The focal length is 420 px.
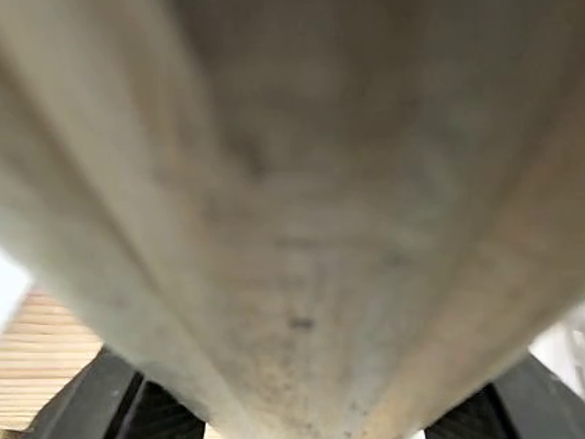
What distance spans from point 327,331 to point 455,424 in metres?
0.035

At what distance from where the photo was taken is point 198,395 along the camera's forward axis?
2.62 inches

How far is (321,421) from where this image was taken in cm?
6.7

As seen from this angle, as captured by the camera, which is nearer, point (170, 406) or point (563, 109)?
point (563, 109)

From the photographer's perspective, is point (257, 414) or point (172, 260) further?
point (257, 414)

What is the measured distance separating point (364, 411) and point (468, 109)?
51mm

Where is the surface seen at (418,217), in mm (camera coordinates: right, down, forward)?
(11, 0, 38)

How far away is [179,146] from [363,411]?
0.051 metres

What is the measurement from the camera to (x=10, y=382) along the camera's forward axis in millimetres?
236

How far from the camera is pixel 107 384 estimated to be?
6.2cm

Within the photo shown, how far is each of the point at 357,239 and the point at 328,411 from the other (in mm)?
38

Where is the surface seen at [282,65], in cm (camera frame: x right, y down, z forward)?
(-0.1, -1.1, 3.1)

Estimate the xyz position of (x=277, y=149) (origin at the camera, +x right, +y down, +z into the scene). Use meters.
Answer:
(-0.001, -0.006, 0.035)

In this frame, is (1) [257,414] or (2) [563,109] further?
(1) [257,414]

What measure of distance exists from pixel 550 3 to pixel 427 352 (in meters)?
0.039

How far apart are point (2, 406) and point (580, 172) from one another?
0.939ft

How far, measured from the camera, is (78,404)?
5.9cm

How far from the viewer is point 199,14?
3.0 cm

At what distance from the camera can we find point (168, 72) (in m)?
0.032

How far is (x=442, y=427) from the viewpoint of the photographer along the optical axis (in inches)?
2.77

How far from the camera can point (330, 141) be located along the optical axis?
0.112 ft
